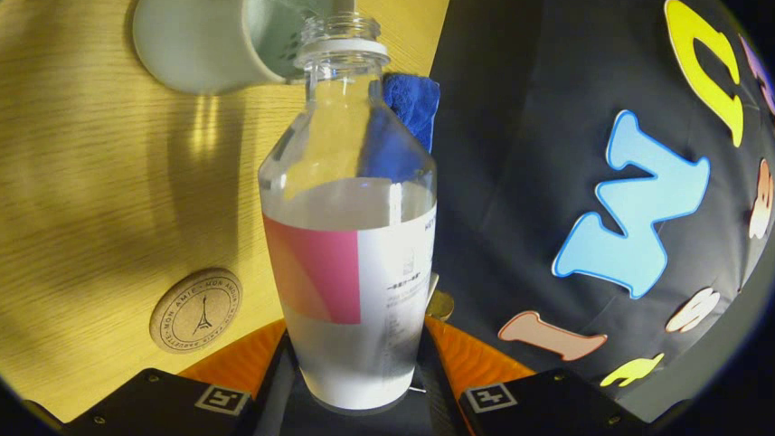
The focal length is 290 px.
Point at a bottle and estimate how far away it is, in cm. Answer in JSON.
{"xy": [346, 176], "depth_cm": 7.1}
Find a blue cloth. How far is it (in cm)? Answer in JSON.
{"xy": [411, 92], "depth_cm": 34.7}
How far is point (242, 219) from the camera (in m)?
0.221
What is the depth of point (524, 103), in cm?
37.1
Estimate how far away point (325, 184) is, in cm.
7.0
